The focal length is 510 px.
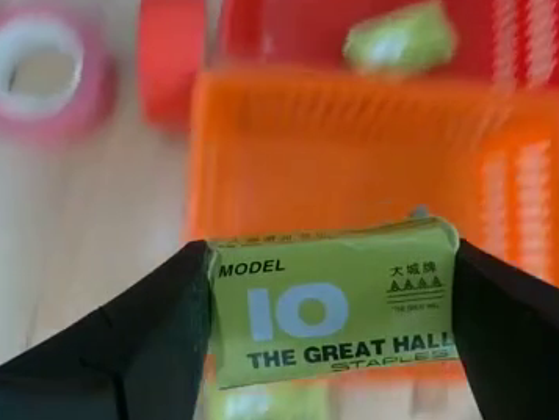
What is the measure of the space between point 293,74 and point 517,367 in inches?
5.73

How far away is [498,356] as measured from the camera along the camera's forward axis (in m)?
0.082

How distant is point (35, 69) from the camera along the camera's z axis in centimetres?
24.4

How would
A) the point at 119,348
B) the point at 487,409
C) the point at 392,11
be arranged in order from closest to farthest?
the point at 119,348
the point at 487,409
the point at 392,11

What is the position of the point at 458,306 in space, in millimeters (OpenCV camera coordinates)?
(34, 18, 96)

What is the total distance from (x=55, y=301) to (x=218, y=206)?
0.085 meters

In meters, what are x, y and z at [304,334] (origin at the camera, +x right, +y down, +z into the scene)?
(0.005, 0.025, 0.105)

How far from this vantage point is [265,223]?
244 millimetres

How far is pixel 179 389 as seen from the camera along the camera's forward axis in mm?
82

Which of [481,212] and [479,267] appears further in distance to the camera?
[481,212]

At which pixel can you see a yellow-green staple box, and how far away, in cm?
(329,318), 10.5 cm

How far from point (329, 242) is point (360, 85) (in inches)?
4.48

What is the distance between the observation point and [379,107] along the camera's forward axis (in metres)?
0.210

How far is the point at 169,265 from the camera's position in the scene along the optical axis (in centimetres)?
9.2

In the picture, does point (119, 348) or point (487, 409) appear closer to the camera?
point (119, 348)

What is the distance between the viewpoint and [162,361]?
0.074m

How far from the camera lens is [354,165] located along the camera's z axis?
0.250 meters

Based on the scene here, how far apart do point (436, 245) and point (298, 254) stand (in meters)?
0.027
